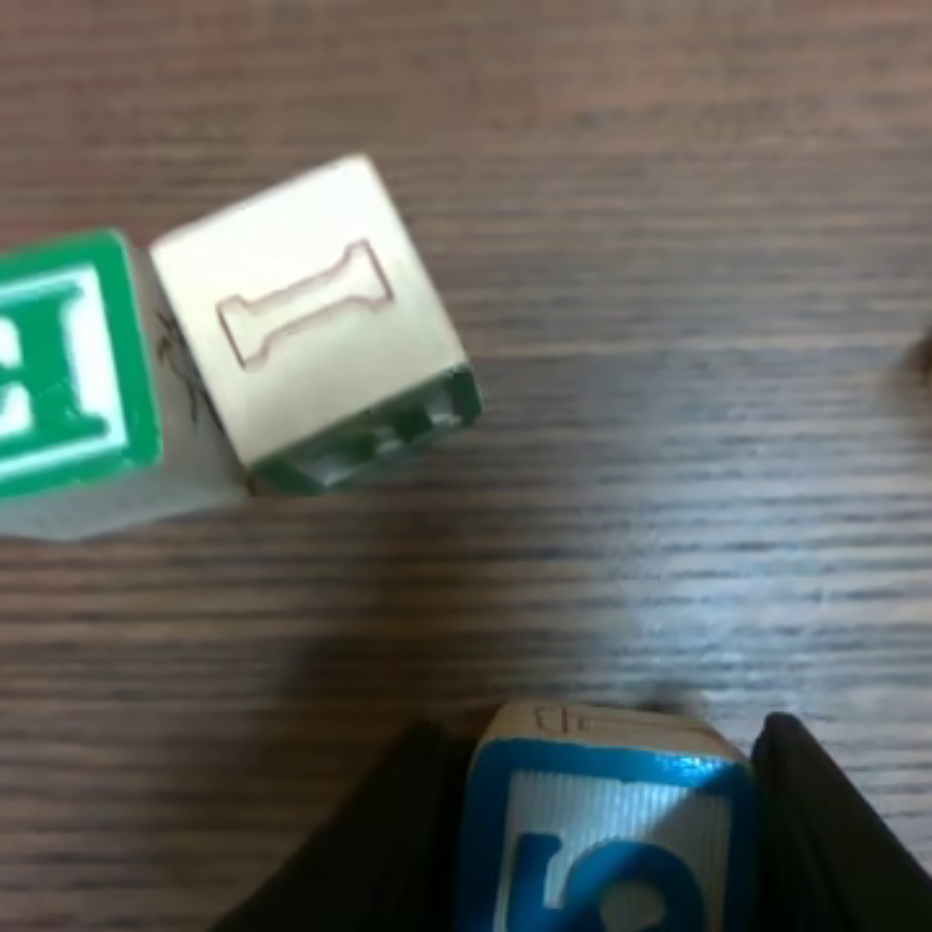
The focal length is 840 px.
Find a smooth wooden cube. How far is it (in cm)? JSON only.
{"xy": [327, 348], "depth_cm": 10.3}
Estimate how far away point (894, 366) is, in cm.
13.6
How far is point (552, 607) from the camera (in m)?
0.128
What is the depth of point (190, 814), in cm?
12.0
